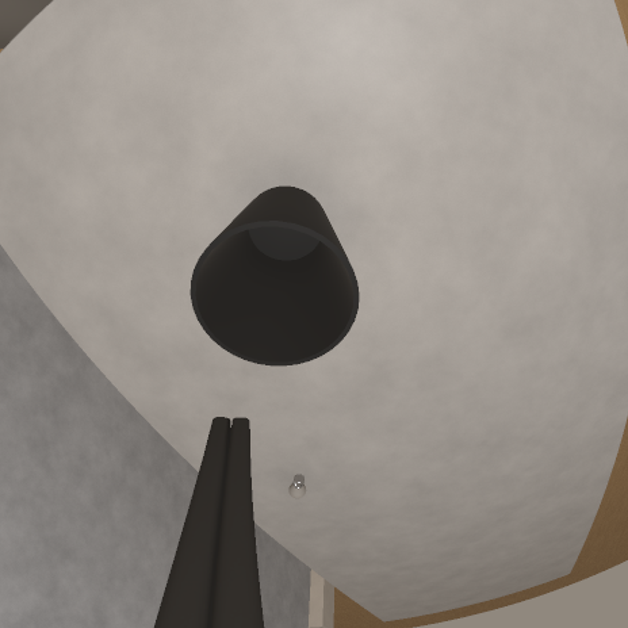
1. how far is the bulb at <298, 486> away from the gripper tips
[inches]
Approximately 15.4in.
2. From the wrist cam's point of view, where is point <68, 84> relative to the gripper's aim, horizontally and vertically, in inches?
5.5in to the left; 5.3in up.
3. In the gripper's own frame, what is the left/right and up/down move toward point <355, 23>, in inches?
2.7in to the right; 6.4in up.
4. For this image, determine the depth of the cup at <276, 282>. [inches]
Approximately 11.4in.
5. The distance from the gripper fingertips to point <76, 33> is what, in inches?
Approximately 11.7in.
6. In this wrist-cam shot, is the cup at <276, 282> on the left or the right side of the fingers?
Right.
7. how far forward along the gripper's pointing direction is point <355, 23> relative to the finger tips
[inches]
Approximately 7.3in.
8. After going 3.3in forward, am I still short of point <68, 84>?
Yes.
